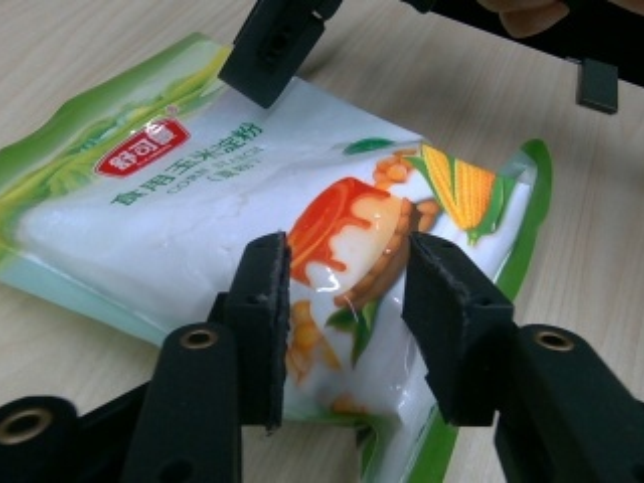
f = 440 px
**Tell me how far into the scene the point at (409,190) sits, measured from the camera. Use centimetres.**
13.3

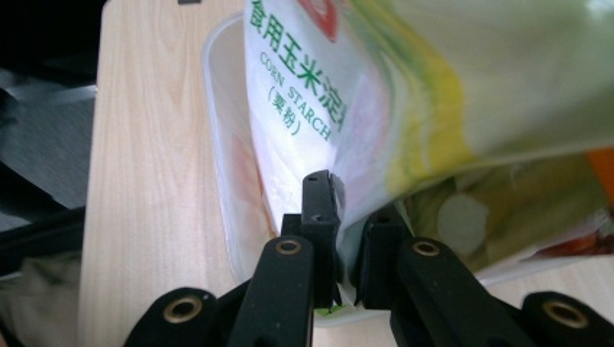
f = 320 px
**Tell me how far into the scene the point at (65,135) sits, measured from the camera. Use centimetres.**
102.0

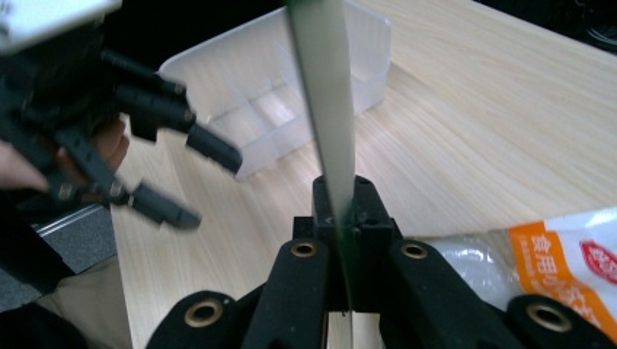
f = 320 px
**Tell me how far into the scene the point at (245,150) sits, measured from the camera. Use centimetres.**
31.4

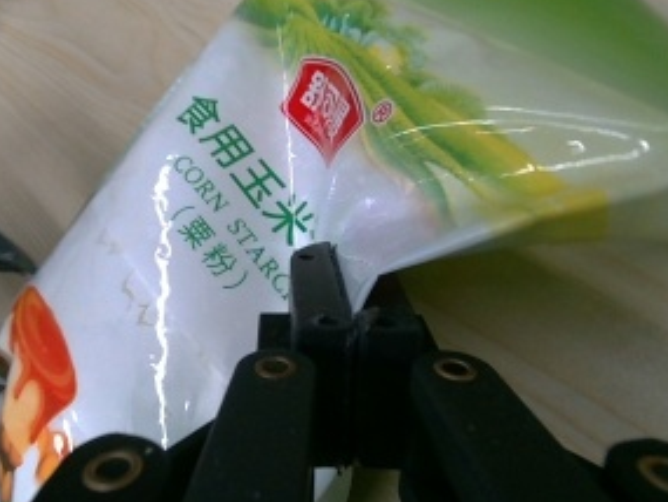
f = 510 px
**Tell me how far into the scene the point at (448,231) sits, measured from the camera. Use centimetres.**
8.5

